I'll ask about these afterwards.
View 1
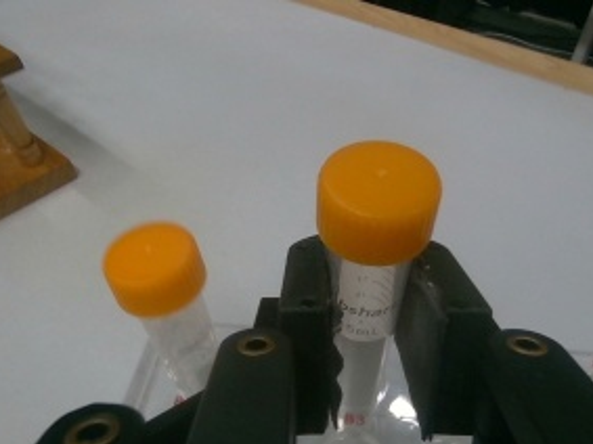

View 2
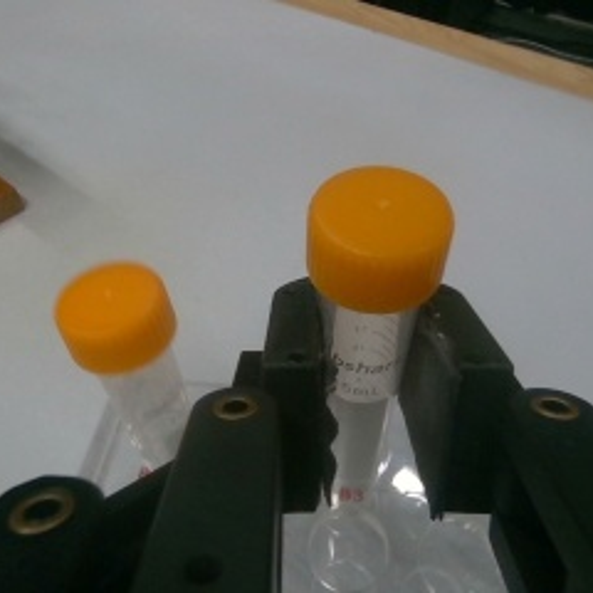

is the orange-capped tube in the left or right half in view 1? left
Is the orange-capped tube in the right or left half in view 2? left
